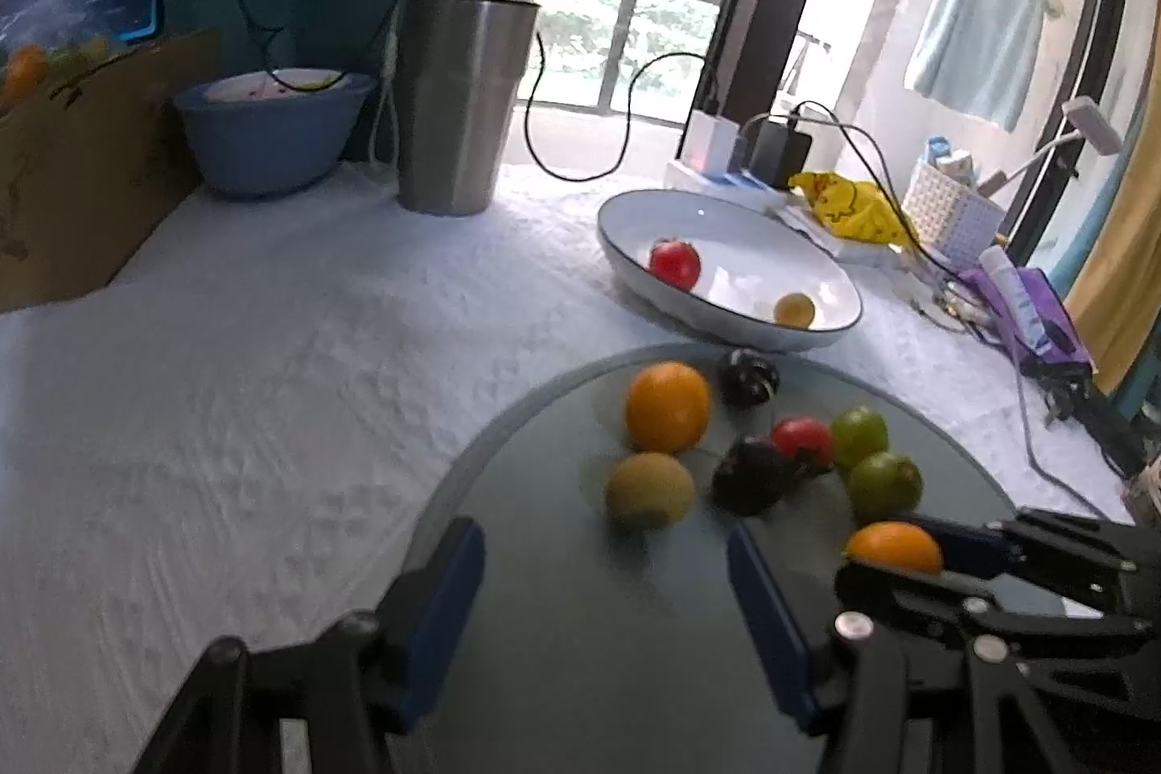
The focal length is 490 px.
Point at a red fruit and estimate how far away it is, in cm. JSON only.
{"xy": [674, 261], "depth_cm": 25.5}
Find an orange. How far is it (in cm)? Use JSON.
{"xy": [669, 399], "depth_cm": 17.1}
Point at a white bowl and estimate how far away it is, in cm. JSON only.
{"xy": [755, 261], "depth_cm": 34.0}
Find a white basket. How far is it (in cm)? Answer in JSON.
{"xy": [956, 221], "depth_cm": 41.0}
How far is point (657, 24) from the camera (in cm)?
150.7
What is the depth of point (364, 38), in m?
0.28
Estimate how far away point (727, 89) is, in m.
0.45
